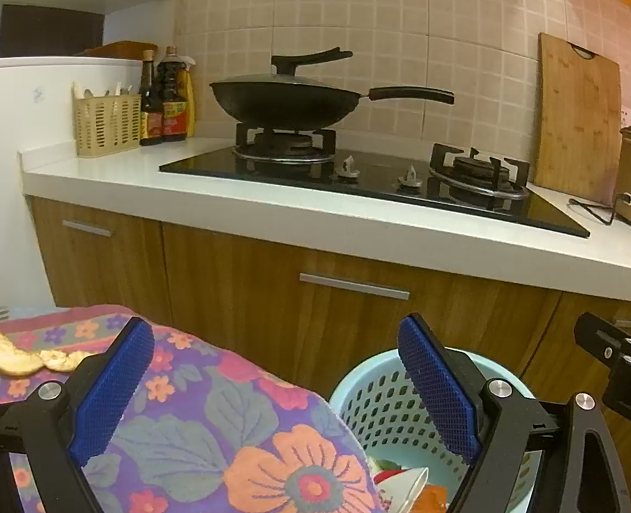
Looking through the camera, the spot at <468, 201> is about 47.8 cm away.
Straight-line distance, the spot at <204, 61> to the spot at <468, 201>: 89.9 cm.
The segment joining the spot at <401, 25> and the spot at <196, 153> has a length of 66.0 cm.
